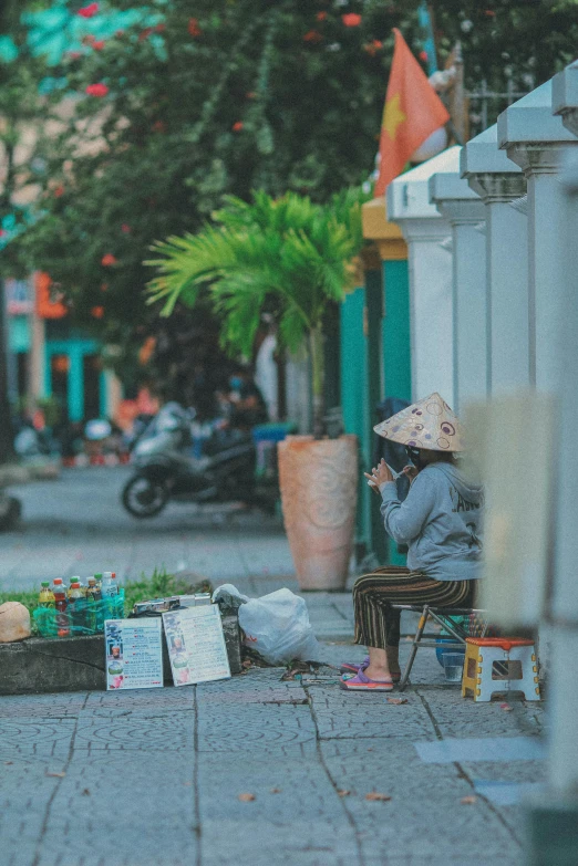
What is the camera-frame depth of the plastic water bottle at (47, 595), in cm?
1493.5
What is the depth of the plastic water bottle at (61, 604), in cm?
1493.2
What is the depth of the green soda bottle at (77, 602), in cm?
1492.0
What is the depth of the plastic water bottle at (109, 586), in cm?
1502.9
